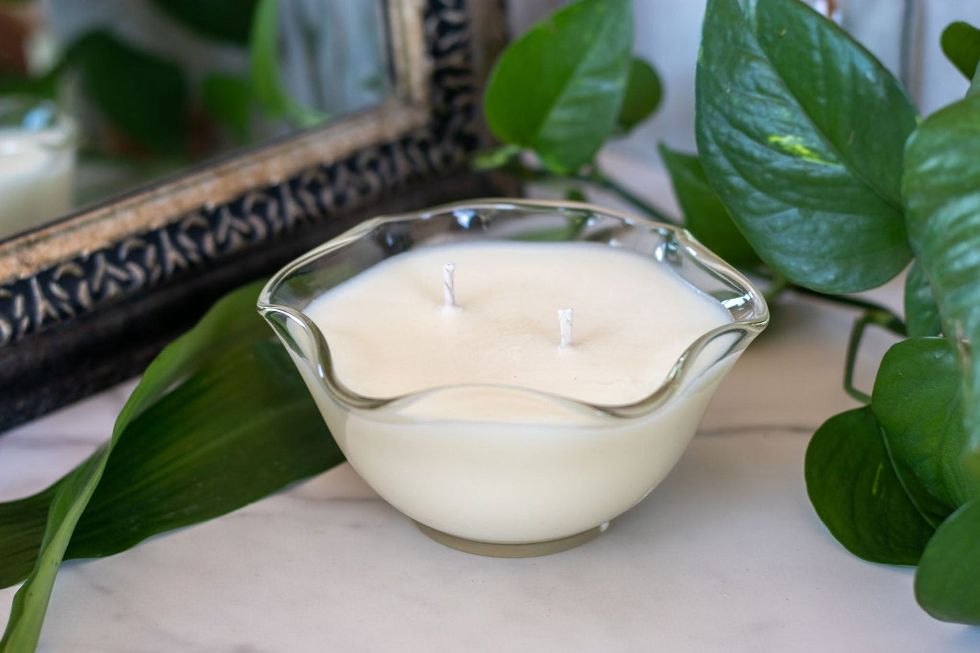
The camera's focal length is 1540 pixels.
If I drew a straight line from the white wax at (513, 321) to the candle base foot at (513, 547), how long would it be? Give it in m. Roughly 0.063 meters in a straight line.
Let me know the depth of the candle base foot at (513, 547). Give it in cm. 42.7 centimeters, roughly.
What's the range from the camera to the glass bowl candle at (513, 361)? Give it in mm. About 416 millimeters from the camera.
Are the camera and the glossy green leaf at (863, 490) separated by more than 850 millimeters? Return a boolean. False
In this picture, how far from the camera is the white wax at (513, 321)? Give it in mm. The white wax at (513, 321) sits about 438 millimeters away.
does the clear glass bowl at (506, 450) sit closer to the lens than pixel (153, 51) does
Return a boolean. True
